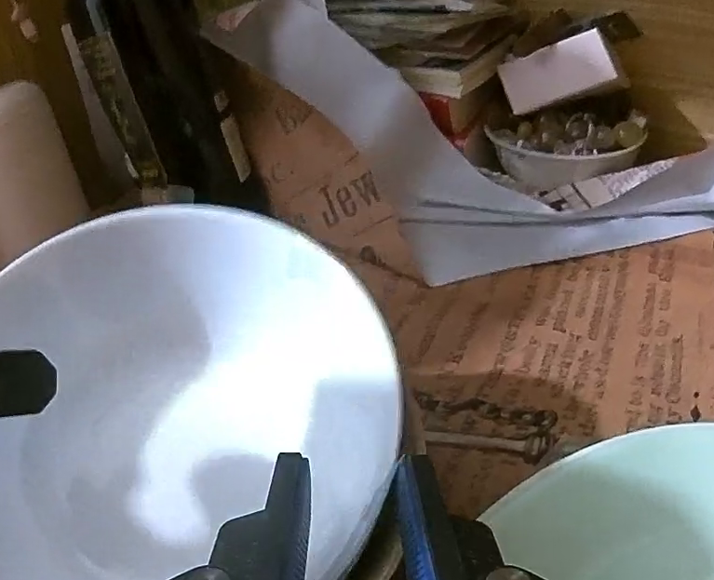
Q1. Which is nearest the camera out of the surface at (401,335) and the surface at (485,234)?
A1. the surface at (401,335)

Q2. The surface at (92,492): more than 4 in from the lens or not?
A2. yep

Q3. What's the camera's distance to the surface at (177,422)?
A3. 7.0 in

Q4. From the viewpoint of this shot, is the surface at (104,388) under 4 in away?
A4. nope

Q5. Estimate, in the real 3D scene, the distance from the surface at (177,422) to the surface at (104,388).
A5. 1.1 in

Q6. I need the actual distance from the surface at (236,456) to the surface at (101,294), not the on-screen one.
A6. 2.8 in

